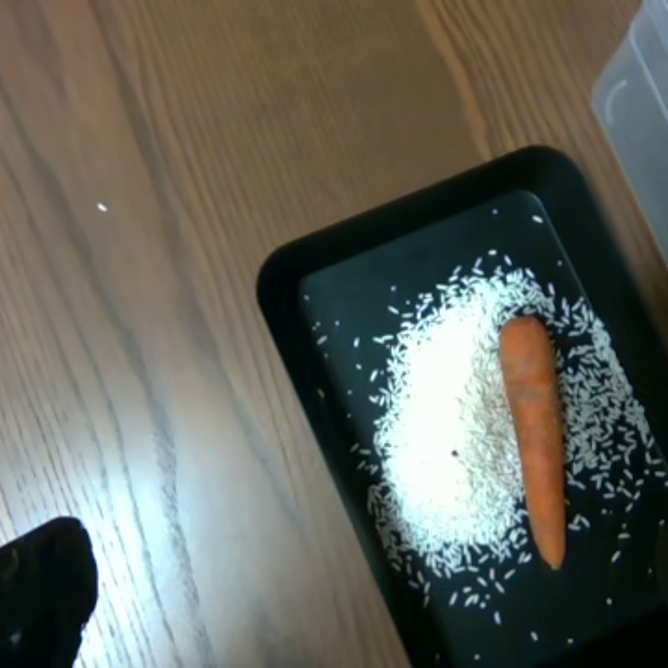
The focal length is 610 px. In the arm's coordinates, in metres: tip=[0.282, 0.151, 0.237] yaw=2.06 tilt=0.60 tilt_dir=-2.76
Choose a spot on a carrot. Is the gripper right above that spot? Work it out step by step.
Carrot: at (529, 436)
Spot straight below the gripper: (339, 457)
Gap right in the picture: about 0.102 m
Gap up in the picture: about 0.013 m
Picture right, in the arm's axes = (cos(yaw), sin(yaw)) = (cos(2.06), sin(2.06)) = (-0.470, 0.883)
Picture up, in the arm's axes = (-sin(yaw), cos(yaw)) = (-0.883, -0.470)
Move = gap right * picture right + gap up * picture up = 0.102 * (-0.470, 0.883) + 0.013 * (-0.883, -0.470) = (-0.059, 0.084) m
Goal = tip + move = (0.282, 0.151) + (-0.059, 0.084) = (0.223, 0.235) m
Length of the move = sqrt((-0.059)^2 + 0.084^2) = 0.103 m
Lined up (within 0.02 m)? 0.103 >= 0.02, so no
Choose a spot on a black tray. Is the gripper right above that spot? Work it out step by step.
Black tray: at (331, 344)
Spot straight below the gripper: (339, 457)
Gap right in the picture: about -0.006 m
Gap up in the picture: about 0.063 m
Picture right, in the arm's axes = (cos(yaw), sin(yaw)) = (cos(2.06), sin(2.06)) = (-0.470, 0.883)
Picture up, in the arm's axes = (-sin(yaw), cos(yaw)) = (-0.883, -0.470)
Move = gap right * picture right + gap up * picture up = -0.006 * (-0.470, 0.883) + 0.063 * (-0.883, -0.470) = (-0.053, -0.035) m
Goal = tip + move = (0.282, 0.151) + (-0.053, -0.035) = (0.229, 0.116) m
Length of the move = sqrt((-0.053)^2 + (-0.035)^2) = 0.064 m
Lined up (within 0.02 m)? 0.064 >= 0.02, so no
